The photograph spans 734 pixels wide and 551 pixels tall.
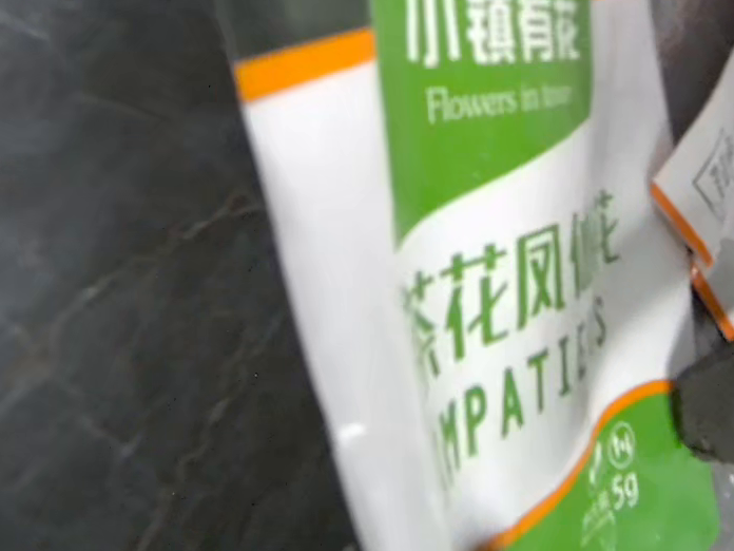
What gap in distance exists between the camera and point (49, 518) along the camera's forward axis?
76 millimetres

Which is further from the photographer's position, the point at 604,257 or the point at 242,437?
the point at 604,257

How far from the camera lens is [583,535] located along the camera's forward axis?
0.373ft

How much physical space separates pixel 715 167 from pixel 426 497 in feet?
0.307

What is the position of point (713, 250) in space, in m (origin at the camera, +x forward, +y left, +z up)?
(0.136, -0.071, 0.005)

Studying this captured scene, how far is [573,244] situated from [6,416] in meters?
0.073

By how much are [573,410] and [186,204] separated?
6.4 cm

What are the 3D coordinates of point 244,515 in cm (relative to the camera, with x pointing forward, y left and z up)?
(8.7, 1.3, -2.5)

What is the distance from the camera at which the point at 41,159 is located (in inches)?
2.94

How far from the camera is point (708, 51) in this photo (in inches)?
5.69

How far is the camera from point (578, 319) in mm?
108

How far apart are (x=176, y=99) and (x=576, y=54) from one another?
57 millimetres

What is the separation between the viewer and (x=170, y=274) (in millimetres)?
82

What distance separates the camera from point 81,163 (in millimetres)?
77

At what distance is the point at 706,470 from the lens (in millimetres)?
141

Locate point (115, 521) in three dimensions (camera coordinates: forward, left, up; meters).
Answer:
(0.080, 0.024, -0.022)

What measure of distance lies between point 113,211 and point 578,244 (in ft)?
0.213

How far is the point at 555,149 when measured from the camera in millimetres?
99

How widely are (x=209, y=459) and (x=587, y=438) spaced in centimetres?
6.0
